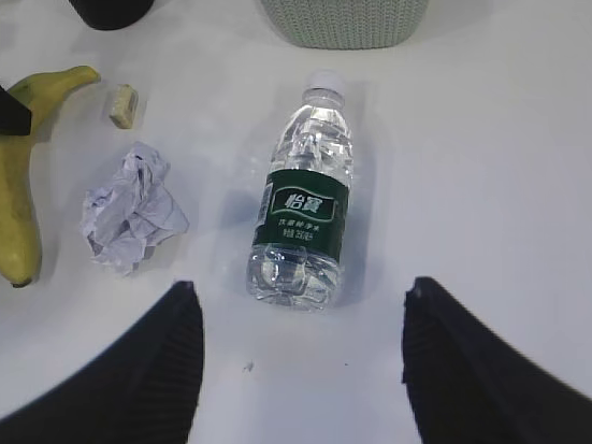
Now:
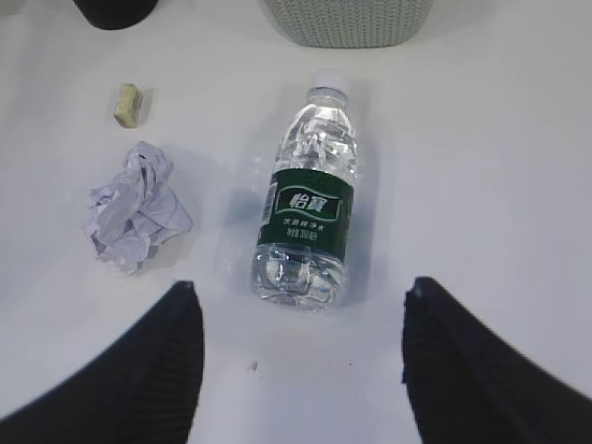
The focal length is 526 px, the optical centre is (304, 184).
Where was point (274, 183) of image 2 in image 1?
[270, 183]
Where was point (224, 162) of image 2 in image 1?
[220, 163]
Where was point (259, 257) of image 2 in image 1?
[255, 257]
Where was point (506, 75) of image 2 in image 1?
[501, 76]
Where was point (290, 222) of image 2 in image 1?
[286, 222]
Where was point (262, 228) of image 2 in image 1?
[258, 228]
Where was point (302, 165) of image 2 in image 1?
[298, 165]
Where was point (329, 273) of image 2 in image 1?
[324, 273]
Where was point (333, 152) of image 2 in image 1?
[329, 152]
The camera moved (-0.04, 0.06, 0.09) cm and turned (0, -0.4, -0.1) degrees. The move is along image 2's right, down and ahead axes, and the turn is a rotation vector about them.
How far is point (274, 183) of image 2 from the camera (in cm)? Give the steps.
Same point in image 1: (270, 183)
Lens distortion: small
With the camera's turn undone = (270, 183) rotated by (0, 0.4, 0.1) degrees = (274, 183)
Parallax in x = 274 − 274 = 0 px, too small to triangulate
Depth ≈ 36.2 cm
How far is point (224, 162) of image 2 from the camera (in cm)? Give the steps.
Same point in image 1: (220, 163)
Lens distortion: small
With the camera's turn undone = (220, 163) rotated by (0, 0.4, 0.1) degrees = (224, 163)
Parallax in y = 163 − 162 = 1 px, too small to triangulate
Depth ≈ 43.2 cm
